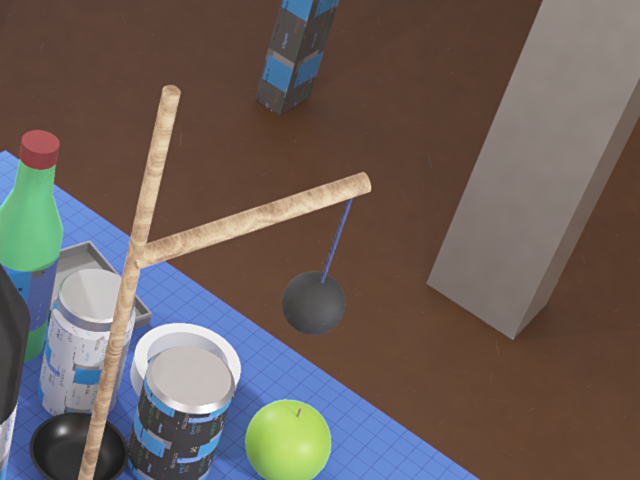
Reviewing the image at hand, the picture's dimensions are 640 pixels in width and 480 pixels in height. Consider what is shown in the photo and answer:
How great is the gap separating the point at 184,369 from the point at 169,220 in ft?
4.36

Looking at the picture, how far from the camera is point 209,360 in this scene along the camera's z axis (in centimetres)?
114.6

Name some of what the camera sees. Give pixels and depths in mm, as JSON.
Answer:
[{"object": "can", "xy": [180, 415], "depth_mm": 1106}, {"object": "bottle", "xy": [33, 232], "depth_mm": 1143}]

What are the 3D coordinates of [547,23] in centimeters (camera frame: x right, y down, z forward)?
(34.9, -33.2, 211.8)

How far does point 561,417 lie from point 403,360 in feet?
0.92

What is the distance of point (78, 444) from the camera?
3.878 feet

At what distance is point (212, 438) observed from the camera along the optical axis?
3.745 feet

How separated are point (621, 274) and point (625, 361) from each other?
24.5 centimetres

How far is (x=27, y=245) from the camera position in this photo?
1.15 m

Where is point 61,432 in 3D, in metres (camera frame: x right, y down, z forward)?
(-0.221, 0.165, 1.180)

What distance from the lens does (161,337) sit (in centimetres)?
127.6

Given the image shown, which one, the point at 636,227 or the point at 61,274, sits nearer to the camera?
the point at 61,274

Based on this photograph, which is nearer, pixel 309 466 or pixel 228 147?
pixel 309 466

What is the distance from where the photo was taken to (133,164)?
2.54 meters

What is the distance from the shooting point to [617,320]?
2.55 meters

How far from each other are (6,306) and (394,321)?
4.948 ft

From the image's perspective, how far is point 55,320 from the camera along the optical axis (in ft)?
3.74

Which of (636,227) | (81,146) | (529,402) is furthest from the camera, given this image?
(636,227)
